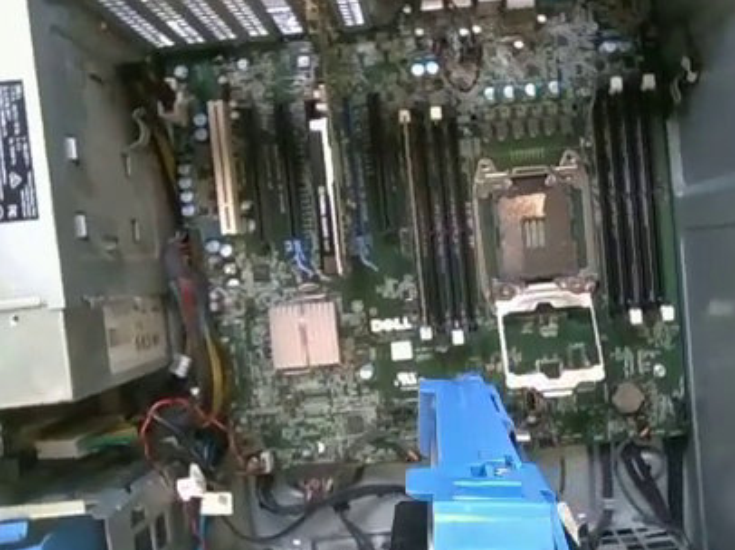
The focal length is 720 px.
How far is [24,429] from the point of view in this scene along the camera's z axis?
1.315 feet

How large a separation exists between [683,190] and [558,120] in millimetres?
93

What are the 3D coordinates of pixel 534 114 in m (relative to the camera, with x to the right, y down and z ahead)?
(0.111, -0.105, 0.472)

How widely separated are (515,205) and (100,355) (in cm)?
26.8

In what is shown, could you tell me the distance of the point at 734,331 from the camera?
382 millimetres

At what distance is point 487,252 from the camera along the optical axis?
0.474 metres

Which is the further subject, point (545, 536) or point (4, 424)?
point (4, 424)

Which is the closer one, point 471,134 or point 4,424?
point 4,424

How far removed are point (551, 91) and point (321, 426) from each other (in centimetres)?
27.2

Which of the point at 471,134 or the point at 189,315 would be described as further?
the point at 471,134

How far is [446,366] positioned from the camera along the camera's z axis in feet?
1.581

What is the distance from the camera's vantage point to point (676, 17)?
422 mm

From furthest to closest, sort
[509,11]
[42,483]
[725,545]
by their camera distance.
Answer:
[509,11] → [725,545] → [42,483]

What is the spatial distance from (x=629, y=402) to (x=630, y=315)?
59 millimetres

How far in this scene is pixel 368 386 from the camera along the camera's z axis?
19.23 inches

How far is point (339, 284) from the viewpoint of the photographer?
0.488 m

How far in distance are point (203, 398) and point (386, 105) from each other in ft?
0.728

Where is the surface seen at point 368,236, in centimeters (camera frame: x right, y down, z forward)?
(0.1, -2.6, 48.4)

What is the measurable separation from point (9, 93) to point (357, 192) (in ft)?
0.691

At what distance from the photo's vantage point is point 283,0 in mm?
423

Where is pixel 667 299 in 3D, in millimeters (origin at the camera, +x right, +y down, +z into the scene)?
(200, 16, 465)

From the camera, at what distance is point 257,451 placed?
0.496m

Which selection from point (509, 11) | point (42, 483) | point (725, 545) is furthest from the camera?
point (509, 11)
